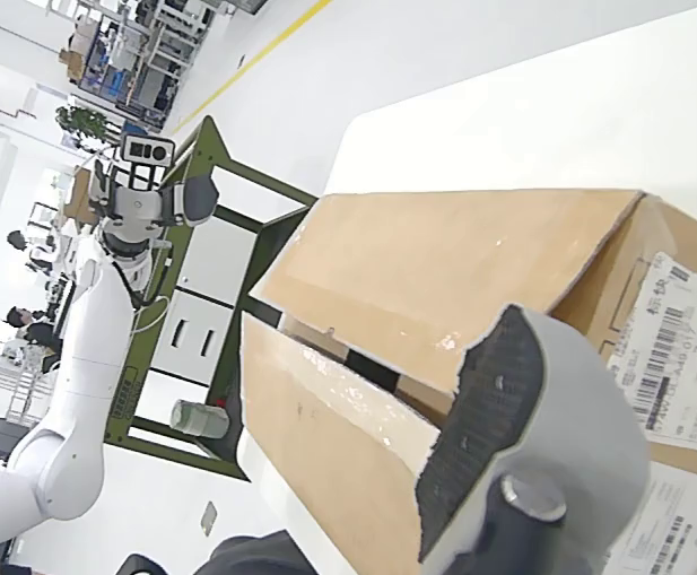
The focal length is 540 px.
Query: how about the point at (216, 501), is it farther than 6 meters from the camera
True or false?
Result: False.
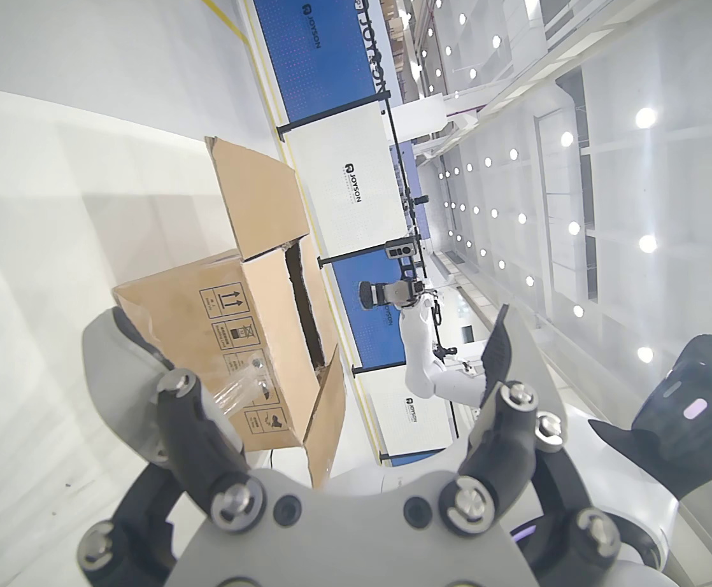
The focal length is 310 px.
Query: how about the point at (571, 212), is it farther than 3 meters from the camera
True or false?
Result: True.
